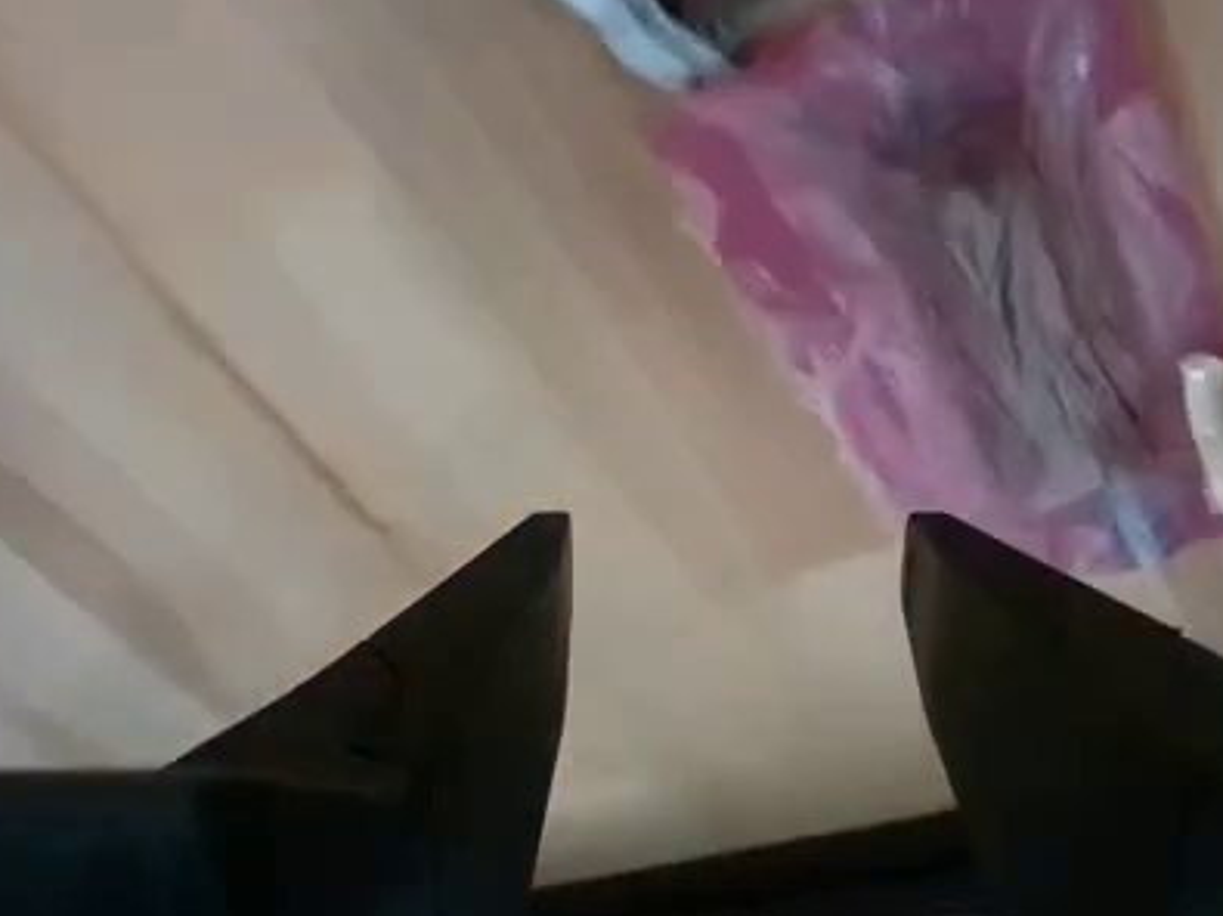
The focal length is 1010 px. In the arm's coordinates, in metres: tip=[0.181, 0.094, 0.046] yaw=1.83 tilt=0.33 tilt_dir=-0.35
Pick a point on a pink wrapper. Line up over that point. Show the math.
Pink wrapper: at (936, 181)
Where the gripper would land: (807, 314)
Offset right in the image ≈ 0.015 m
Offset up in the image ≈ 0.023 m
Image right, in the arm's axes = (cos(yaw), sin(yaw)) = (cos(1.83), sin(1.83)) = (-0.256, 0.967)
Image up, in the arm's axes = (-sin(yaw), cos(yaw)) = (-0.967, -0.256)
Move = offset right × image right + offset up × image up = 0.015 × (-0.256, 0.967) + 0.023 × (-0.967, -0.256) = (-0.026, 0.009) m
New position = tip + move = (0.181, 0.094) + (-0.026, 0.009) = (0.155, 0.103) m
Distance to move = √((-0.026)² + 0.009²) = 0.028 m
Lined up before the move (within 0.02 m)? 0.028 ≥ 0.02, so no
